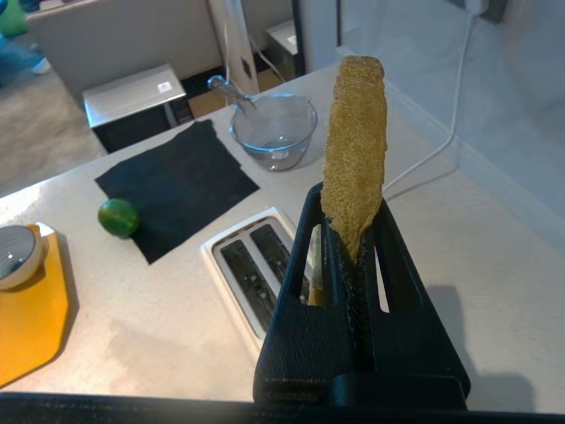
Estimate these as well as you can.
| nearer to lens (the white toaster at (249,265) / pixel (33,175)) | the white toaster at (249,265) |
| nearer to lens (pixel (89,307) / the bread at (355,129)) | the bread at (355,129) |
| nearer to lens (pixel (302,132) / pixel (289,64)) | pixel (302,132) |
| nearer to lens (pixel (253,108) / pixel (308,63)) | pixel (253,108) |
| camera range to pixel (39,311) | 64.5 centimetres |
